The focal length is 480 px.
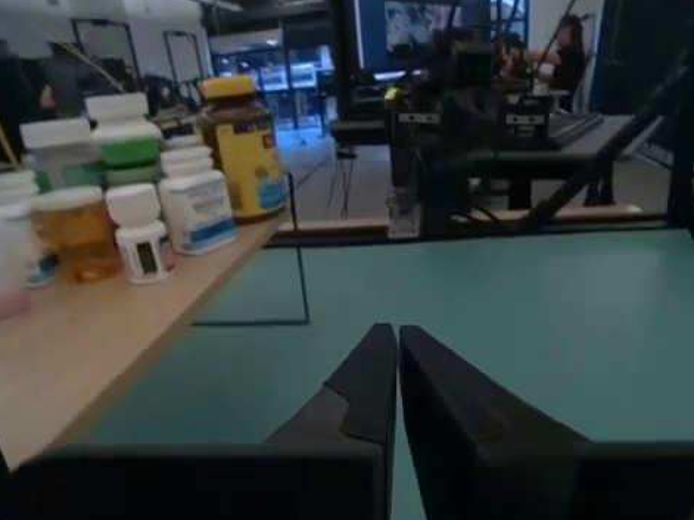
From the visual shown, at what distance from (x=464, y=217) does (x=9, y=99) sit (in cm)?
469.9

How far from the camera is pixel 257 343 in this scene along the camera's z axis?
54.1 cm

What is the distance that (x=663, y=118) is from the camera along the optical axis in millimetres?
667

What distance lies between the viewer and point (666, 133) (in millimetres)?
715

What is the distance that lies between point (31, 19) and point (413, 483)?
18.006ft

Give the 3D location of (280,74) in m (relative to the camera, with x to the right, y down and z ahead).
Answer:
(-0.658, -1.845, 4.766)

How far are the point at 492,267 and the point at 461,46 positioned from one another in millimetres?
287

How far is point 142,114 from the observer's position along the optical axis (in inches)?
17.73

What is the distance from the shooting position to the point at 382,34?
4.002 feet

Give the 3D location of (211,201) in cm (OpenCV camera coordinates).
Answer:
(-11.1, -4.8, 39.4)

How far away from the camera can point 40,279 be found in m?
0.36

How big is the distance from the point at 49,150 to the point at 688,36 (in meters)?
0.76

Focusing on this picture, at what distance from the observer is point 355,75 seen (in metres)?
1.22

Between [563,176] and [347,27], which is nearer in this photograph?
[563,176]

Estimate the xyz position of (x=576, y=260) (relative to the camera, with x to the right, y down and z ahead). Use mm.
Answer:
(318, 0, 653)

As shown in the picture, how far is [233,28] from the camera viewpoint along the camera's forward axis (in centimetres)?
479.2

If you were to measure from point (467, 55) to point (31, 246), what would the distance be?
47.6 cm

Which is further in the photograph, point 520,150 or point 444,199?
point 520,150

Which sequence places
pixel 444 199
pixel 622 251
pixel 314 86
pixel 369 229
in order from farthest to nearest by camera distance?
pixel 314 86
pixel 369 229
pixel 444 199
pixel 622 251

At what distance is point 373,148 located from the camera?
1364 millimetres

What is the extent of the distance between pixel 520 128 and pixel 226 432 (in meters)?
0.47

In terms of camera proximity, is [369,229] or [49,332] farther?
[369,229]

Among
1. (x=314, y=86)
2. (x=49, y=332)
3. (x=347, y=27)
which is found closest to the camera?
(x=49, y=332)
